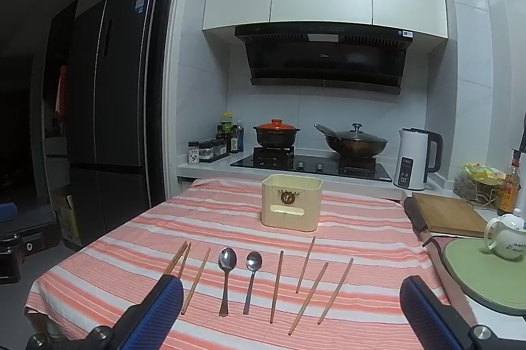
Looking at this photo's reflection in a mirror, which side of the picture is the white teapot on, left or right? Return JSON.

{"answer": "left"}

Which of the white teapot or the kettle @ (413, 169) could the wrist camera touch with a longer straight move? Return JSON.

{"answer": "the kettle"}

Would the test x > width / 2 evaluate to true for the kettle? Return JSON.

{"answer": "yes"}

